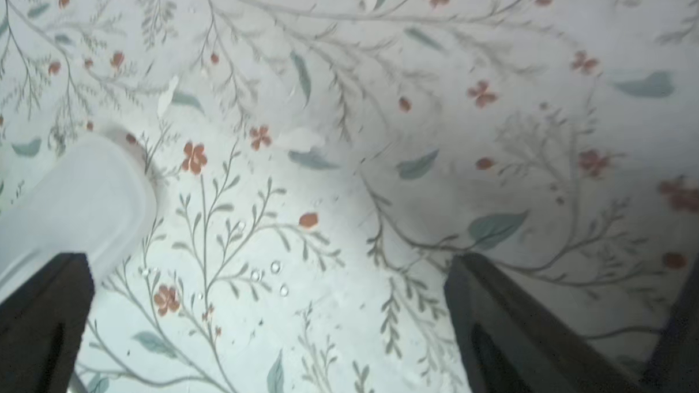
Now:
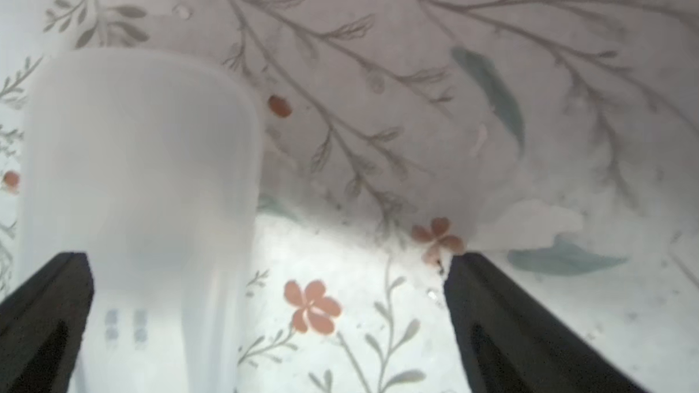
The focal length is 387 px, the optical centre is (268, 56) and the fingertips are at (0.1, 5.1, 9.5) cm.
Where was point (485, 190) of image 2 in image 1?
[287, 117]
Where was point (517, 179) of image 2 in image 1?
[301, 115]
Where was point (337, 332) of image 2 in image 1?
[201, 174]
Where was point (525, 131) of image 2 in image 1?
[310, 95]
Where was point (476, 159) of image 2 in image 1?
[287, 102]
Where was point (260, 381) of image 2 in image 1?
[156, 194]
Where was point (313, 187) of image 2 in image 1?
[216, 98]
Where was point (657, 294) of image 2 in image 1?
[349, 188]
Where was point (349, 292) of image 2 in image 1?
[213, 154]
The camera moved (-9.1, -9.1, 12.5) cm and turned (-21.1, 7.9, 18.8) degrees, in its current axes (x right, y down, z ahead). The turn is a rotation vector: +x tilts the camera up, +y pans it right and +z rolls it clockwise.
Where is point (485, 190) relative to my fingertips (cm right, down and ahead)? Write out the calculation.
Same point in image 1: (287, 117)
Lens distortion: small
Without the rotation = (287, 117) rotated by (21.1, -7.9, -18.8) degrees = (229, -26)
Shift in x = 229 − 485 = -256 px
Pixels from centre = 229 − 268 = -39 px
Depth = (focal length × move right − pixels from centre × move ahead) ÷ shift = (387 × (-9.1) − (-39) × 12.5) ÷ (-256) = (-3521.7 − (-487.5)) ÷ (-256) = -3034.2 ÷ (-256) = 11.9 cm
Right of the camera ≈ 6.7 cm
Down from the camera ≈ 3.8 cm
From the fingertips = (right, down, depth) − fingertips = (6.7, 3.8, 11.9) − (0.1, 5.1, 9.5) = (6.6, -1.3, 2.4) cm
Between the fingers? no
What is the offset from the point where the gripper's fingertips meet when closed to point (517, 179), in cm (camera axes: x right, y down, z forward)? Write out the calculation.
Same point in image 1: (301, 115)
Lens distortion: small
Without the rotation = (301, 115) rotated by (21.1, -7.9, -18.8) degrees = (242, -32)
Shift in x = 242 − 517 = -275 px
Pixels from centre = 242 − 268 = -26 px
Depth = (focal length × move right − pixels from centre × move ahead) ÷ shift = (387 × (-9.1) − (-26) × 12.5) ÷ (-275) = (-3521.7 − (-325)) ÷ (-275) = -3196.7 ÷ (-275) = 11.6 cm
Right of the camera ≈ 7.5 cm
Down from the camera ≈ 3.4 cm
From the fingertips = (right, down, depth) − fingertips = (7.5, 3.4, 11.6) − (0.1, 5.1, 9.5) = (7.4, -1.7, 2.1) cm
Between the fingers? no
